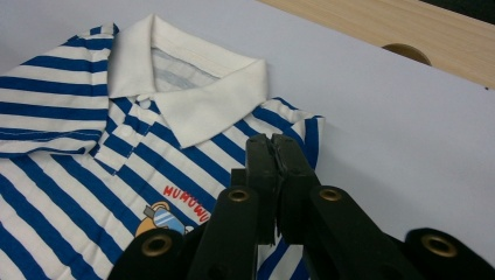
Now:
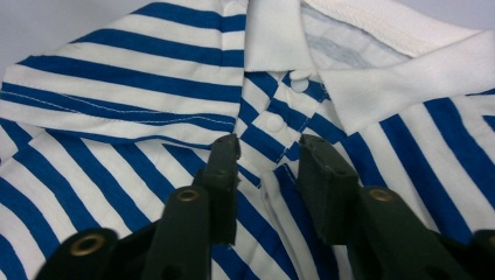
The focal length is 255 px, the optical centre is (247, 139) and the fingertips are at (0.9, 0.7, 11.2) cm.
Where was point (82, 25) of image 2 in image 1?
out of view
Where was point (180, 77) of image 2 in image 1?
[61, 106]
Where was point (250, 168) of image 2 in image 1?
[109, 163]
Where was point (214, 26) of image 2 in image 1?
[84, 69]
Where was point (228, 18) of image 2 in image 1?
[95, 62]
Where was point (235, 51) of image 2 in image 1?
[101, 85]
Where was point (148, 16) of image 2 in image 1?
[34, 66]
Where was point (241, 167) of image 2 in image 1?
[101, 162]
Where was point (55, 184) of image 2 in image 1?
out of view
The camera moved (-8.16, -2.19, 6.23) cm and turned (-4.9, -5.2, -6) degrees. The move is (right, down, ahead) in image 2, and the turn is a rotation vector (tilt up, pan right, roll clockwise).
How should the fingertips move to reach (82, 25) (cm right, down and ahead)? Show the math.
Same point in image 1: out of view, so can't triangulate
Estimated depth ≈ 16.9 cm
Right of the camera ≈ -11.1 cm
Down from the camera ≈ -7.7 cm
From the fingertips = (right, down, depth) - fingertips = (-11.1, -7.7, 16.9) - (0.9, 0.7, 11.2) = (-12.0, -8.4, 5.7) cm
Between the fingers? no
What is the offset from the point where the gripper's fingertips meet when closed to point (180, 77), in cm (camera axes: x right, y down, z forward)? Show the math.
Same point in image 1: (61, 106)
Lens distortion: small
Without the rotation = (61, 106) rotated by (4.9, 5.2, 6) degrees = (97, 69)
Shift in x = 97 - 180 = -83 px
Pixels from centre = 97 - 247 = -150 px
Depth = (focal length × move right - pixels from centre × move ahead) / shift = (255 × (-8.16) - (-150) × 6.23) / (-83) = (-2080.8 - (-934.5)) / (-83) = -1146.3 / (-83) = 13.8 cm
Right of the camera = (x - centre x) × depth / focal length = (180 - 247) × 13.8 / 255 = -3.6 cm
Down from the camera = (y - centre y) × depth / focal length = (77 - 139) × 13.8 / 255 = -3.4 cm
From the fingertips = (right, down, depth) - fingertips = (-3.6, -3.4, 13.8) - (0.9, 0.7, 11.2) = (-4.5, -4.1, 2.6) cm
Between the fingers? no
